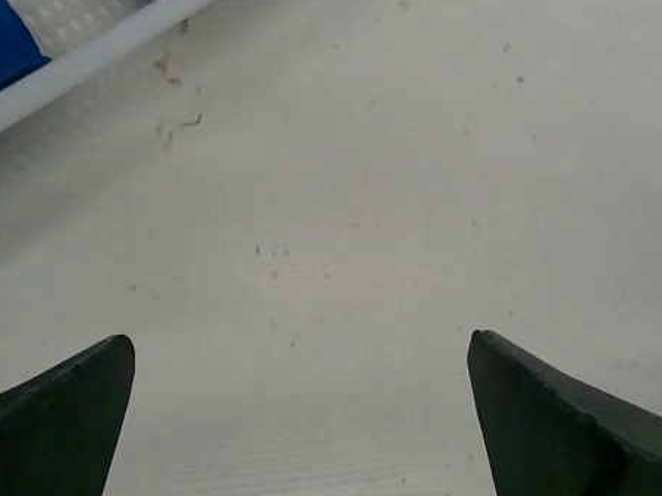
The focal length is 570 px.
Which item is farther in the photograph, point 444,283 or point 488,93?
point 488,93

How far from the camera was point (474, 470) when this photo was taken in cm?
38.4

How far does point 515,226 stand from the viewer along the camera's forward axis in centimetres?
42.3

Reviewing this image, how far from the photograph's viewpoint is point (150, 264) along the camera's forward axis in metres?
0.340

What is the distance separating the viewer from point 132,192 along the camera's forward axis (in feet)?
1.127

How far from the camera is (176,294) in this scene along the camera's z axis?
34.2 cm

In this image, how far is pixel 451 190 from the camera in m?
0.410

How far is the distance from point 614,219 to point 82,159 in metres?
0.391

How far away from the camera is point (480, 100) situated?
43.0 cm

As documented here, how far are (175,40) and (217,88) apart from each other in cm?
4.1

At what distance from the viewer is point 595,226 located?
0.445 meters

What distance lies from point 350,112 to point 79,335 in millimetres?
223

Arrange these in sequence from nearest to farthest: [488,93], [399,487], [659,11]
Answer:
[399,487]
[488,93]
[659,11]

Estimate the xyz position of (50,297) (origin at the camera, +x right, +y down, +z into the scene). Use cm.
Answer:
(-15.8, 2.8, 32.1)

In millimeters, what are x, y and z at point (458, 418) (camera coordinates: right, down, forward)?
(86, 115, 386)

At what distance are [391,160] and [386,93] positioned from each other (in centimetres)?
5.0

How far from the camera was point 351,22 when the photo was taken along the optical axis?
0.407 meters

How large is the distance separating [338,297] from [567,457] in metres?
0.284

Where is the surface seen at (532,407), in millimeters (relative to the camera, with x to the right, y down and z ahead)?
(37, 29, 104)

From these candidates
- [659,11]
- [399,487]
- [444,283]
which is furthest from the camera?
[659,11]

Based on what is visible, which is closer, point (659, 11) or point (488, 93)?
point (488, 93)

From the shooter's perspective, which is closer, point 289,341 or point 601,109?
point 289,341
